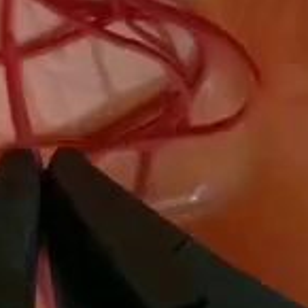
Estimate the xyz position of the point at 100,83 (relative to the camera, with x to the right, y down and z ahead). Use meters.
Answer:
(-0.015, -0.020, 0.195)

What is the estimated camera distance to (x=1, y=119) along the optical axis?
0.20 metres

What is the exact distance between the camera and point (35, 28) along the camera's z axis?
0.589ft

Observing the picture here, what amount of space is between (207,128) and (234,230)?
3.3 cm

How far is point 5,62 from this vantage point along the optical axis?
0.18 m

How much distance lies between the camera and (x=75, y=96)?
0.20 m

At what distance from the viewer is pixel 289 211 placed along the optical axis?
0.645 ft

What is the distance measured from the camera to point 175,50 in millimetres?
189

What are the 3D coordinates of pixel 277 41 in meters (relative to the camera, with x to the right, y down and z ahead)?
(0.027, -0.026, 0.169)

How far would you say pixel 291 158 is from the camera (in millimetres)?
188

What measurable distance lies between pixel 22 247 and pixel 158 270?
0.55 inches

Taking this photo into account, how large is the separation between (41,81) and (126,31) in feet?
0.09

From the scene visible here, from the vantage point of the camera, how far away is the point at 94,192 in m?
0.09

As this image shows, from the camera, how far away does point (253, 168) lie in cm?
21.1

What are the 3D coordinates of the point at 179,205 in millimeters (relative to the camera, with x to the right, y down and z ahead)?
(7, 15, 223)
